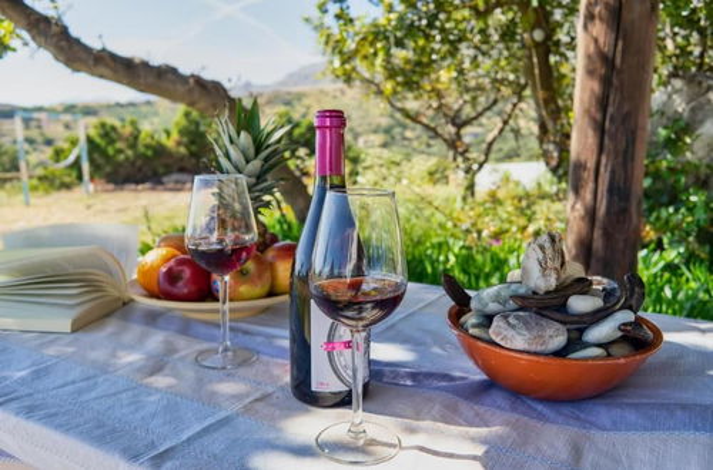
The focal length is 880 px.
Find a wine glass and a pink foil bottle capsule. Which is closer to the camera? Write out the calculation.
Wine glass: pixel (221, 249), depth ≈ 97.5 cm
Pink foil bottle capsule: pixel (330, 141), depth ≈ 88.4 cm
Comparison: 88.4 < 97.5
Closer: pink foil bottle capsule
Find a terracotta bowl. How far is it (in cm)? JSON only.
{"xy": [551, 368], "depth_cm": 84.2}
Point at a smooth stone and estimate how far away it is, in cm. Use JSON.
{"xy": [528, 332], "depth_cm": 84.4}
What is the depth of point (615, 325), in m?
0.841
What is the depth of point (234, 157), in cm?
119.1
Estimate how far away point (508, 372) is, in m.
0.873
